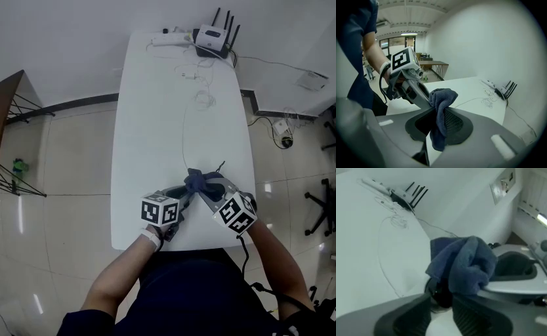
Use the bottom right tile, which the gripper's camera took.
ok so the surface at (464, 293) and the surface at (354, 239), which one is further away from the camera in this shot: The surface at (354, 239)
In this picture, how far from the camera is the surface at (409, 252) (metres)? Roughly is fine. Approx. 0.32 m
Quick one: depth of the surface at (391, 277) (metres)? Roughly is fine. Approx. 0.20 m
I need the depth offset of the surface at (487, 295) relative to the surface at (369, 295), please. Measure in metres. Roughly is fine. Approx. -0.04 m
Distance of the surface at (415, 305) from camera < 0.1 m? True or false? True
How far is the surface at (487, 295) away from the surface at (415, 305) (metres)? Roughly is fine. Approx. 0.07 m
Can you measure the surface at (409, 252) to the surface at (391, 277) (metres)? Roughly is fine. Approx. 0.14 m
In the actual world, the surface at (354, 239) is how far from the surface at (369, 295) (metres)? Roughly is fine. Approx. 0.14 m
